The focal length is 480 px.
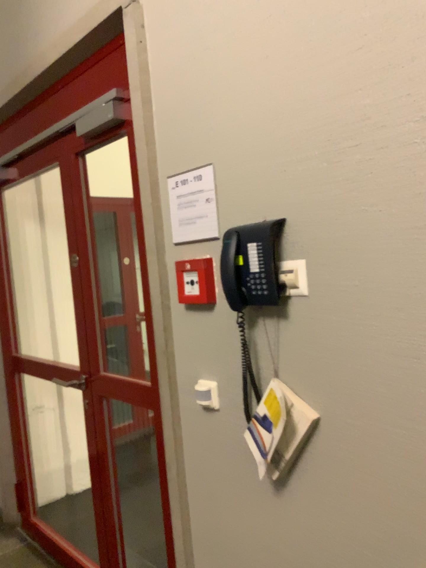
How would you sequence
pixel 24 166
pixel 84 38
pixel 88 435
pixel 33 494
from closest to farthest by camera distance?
1. pixel 84 38
2. pixel 88 435
3. pixel 24 166
4. pixel 33 494

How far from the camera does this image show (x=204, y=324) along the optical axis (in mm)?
1445

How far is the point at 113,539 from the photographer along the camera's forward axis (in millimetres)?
2113

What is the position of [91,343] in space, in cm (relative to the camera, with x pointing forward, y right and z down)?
(209, -53, 29)

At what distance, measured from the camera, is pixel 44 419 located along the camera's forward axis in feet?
10.5

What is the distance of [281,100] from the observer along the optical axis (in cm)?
115

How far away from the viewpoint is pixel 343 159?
1043 millimetres

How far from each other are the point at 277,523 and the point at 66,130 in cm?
175

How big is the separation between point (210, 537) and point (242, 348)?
0.65 m

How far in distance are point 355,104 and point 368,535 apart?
96 cm

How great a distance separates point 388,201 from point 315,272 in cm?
24

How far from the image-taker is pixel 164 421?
1.72 metres

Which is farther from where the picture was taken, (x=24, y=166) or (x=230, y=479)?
(x=24, y=166)

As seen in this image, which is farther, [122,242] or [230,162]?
[122,242]

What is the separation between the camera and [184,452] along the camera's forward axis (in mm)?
1569

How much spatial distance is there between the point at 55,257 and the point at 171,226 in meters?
1.99

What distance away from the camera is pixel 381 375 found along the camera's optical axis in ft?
3.35

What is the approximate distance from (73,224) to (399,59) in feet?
4.93

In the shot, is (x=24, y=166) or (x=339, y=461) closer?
(x=339, y=461)

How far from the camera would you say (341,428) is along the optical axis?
3.64 feet

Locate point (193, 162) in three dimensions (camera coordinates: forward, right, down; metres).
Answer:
(1.41, -0.06, -0.34)

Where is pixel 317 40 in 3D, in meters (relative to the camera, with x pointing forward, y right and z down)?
(1.07, 0.24, -0.53)

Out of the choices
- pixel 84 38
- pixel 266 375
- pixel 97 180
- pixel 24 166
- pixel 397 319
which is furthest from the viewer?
pixel 97 180
